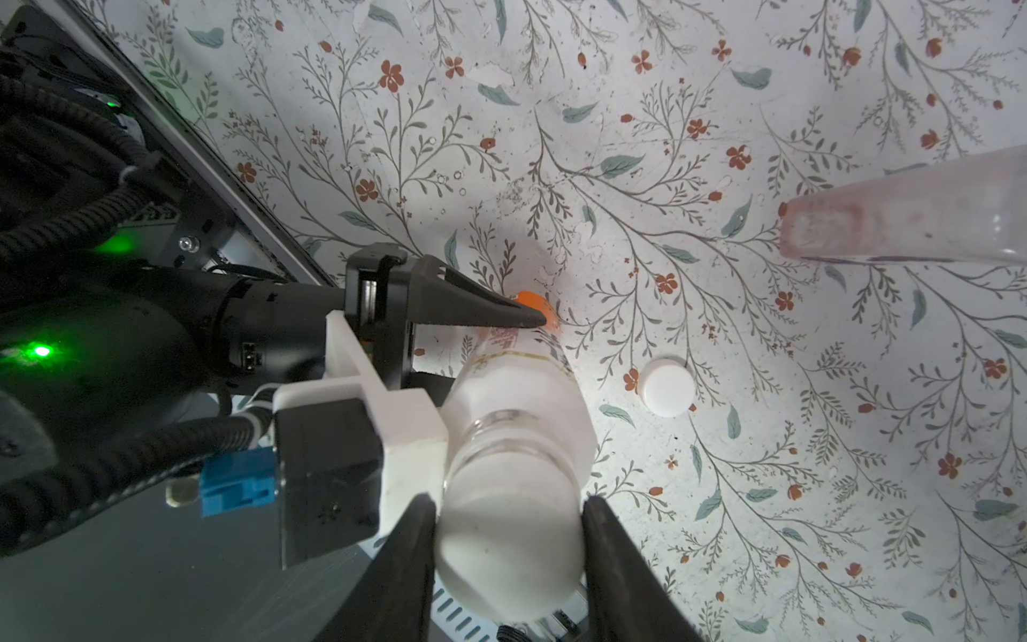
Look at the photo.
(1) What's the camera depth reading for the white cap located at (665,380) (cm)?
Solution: 26.6cm
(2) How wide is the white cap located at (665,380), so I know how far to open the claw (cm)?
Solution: 3.9cm
